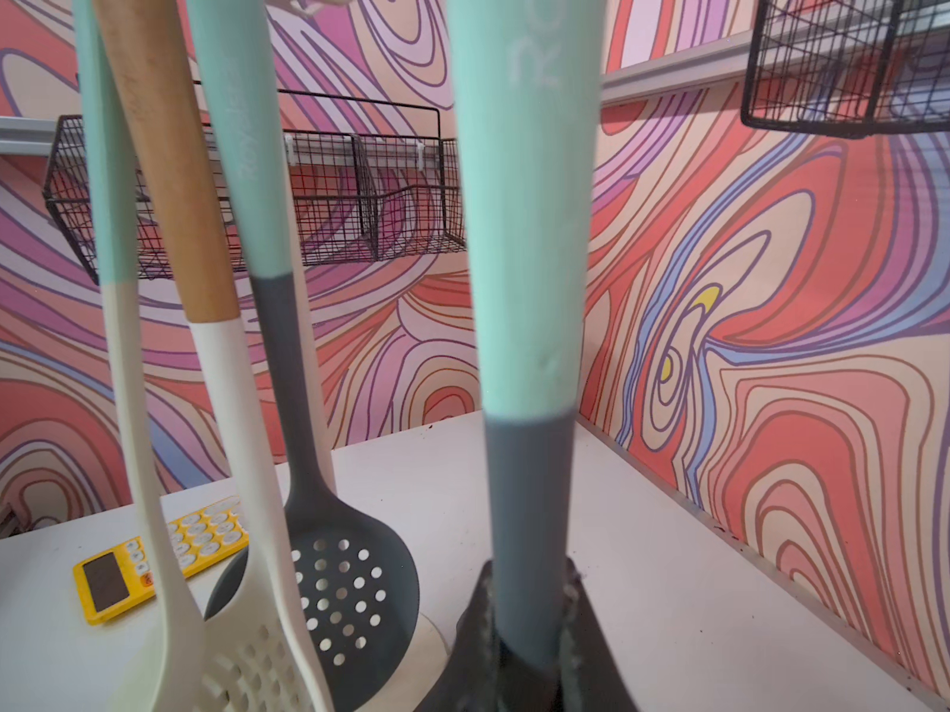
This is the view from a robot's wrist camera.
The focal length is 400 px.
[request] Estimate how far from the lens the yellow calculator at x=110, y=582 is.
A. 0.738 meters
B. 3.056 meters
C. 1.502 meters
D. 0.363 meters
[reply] D
